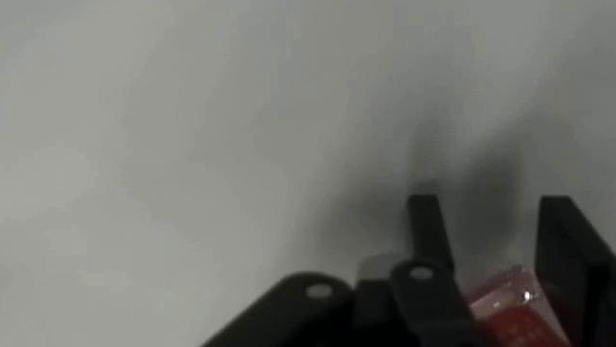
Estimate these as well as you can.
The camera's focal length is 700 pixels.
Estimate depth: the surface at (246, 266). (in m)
About 0.186 m
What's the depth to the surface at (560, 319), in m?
About 0.153 m
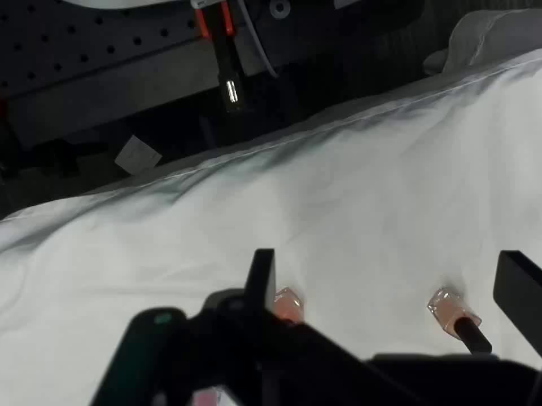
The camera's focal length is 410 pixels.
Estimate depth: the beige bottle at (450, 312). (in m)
About 0.363 m
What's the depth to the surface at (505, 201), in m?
About 0.364 m
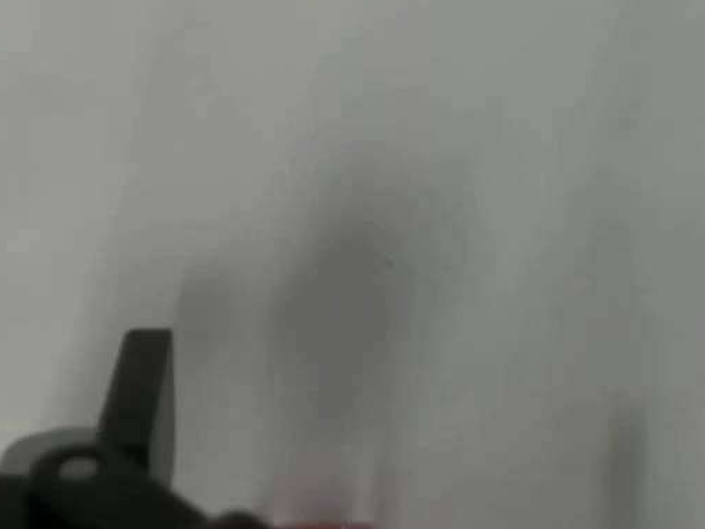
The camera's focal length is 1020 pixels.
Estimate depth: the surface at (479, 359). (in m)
About 0.211 m
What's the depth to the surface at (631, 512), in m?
About 0.223 m
